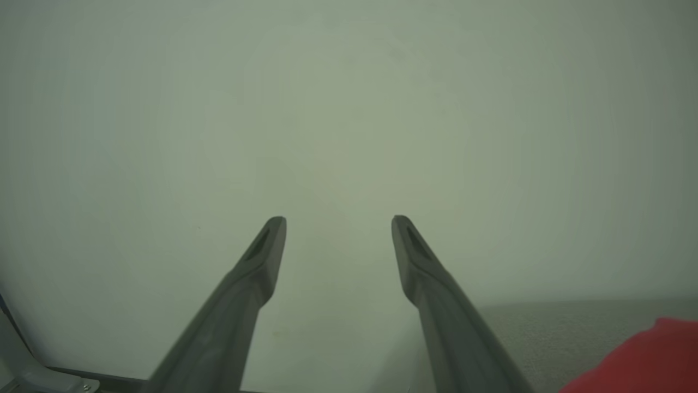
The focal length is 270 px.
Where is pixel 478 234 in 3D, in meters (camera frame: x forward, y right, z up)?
(0.369, 0.182, -0.051)

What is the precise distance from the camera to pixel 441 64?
30.4 cm

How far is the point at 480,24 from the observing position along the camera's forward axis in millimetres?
284

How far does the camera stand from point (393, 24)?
0.295 meters

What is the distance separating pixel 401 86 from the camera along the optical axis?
31.8 centimetres

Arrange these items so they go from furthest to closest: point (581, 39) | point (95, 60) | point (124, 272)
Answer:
point (124, 272) → point (95, 60) → point (581, 39)

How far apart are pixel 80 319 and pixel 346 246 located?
0.601 m

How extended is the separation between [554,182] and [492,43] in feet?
0.623

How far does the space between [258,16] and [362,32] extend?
0.413 ft

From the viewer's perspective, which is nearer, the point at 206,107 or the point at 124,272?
the point at 206,107

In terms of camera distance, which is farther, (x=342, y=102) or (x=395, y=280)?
(x=395, y=280)

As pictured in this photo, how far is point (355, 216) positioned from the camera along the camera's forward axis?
1.256 ft

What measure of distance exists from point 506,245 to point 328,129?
294 millimetres

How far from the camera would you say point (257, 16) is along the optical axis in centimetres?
30.7

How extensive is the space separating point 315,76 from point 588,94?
0.320m

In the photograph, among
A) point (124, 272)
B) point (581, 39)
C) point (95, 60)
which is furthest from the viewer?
point (124, 272)

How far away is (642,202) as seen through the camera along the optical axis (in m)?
0.326

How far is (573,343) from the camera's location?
254 mm

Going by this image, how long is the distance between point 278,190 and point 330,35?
0.211 metres

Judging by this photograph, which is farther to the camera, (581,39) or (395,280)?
(395,280)

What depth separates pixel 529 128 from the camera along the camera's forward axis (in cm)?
31.6

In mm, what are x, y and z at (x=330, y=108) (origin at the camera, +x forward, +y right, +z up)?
(338, -22, 114)

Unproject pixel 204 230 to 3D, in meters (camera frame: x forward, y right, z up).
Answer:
(0.421, -0.229, -0.051)
